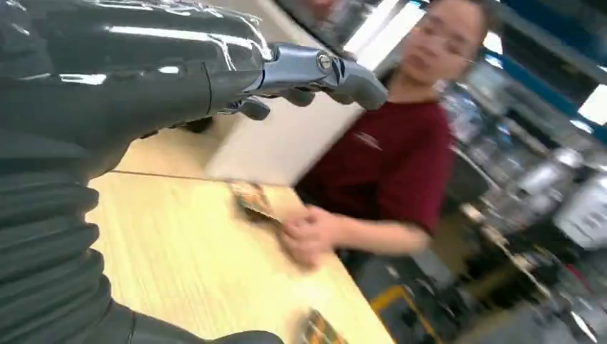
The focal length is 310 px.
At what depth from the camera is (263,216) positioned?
0.449m

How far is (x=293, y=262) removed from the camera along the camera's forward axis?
427 mm

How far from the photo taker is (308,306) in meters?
0.385

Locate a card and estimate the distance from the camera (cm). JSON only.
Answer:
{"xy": [253, 200], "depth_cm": 45.0}

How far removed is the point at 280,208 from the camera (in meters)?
0.500

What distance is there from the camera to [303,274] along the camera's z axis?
1.385ft
